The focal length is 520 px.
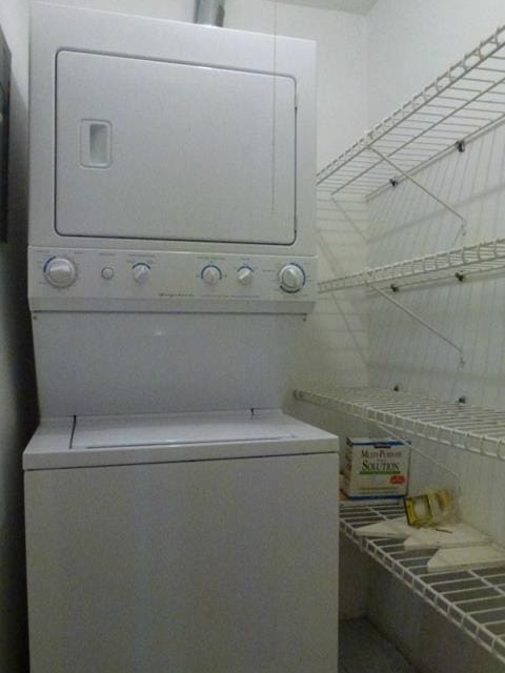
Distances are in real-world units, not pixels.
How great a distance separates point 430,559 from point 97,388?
0.99 meters

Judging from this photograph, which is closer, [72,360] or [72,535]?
[72,535]

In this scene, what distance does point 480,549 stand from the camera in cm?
140

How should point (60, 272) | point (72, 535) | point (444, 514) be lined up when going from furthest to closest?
point (444, 514) → point (60, 272) → point (72, 535)

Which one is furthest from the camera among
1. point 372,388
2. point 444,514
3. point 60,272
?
point 372,388

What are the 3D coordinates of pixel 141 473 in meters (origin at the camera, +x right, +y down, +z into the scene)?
(-0.22, 0.28, 1.05)

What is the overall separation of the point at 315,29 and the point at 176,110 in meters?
1.18

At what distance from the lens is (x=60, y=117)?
1.24 metres

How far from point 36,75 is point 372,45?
4.93ft

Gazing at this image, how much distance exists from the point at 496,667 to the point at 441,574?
13.8 inches

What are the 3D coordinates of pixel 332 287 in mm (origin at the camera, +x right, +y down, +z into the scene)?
(306, -185, 1993)

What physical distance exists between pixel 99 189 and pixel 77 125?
16 cm

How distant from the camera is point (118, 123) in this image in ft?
4.21

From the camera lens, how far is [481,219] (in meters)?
1.54

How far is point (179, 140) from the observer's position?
1330 millimetres

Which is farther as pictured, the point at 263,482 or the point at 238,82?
the point at 238,82

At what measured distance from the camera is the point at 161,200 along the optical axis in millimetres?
1310

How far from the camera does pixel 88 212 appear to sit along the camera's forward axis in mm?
1255

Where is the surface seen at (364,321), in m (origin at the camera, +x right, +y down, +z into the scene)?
(0.48, -0.06, 2.24)

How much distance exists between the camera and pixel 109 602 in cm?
102

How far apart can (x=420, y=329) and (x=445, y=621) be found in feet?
3.12

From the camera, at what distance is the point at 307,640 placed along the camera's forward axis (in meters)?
1.12

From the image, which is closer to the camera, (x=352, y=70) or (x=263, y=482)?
(x=263, y=482)
